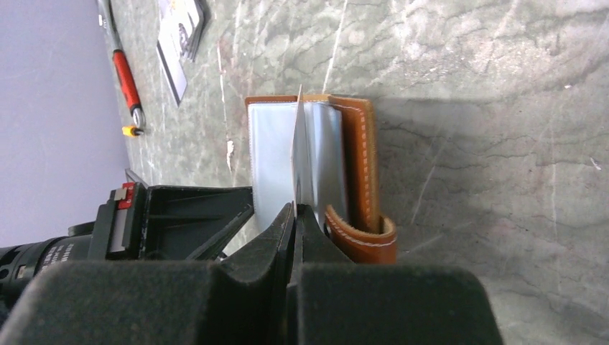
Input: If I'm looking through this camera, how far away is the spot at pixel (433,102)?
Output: 5.1 inches
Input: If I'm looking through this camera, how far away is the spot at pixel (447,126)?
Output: 5.0 inches
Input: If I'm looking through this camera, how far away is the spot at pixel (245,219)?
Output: 9.0 inches
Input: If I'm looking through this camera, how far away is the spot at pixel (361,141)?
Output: 5.0 inches
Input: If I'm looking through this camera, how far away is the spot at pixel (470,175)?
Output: 4.8 inches
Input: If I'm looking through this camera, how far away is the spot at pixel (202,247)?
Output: 8.4 inches
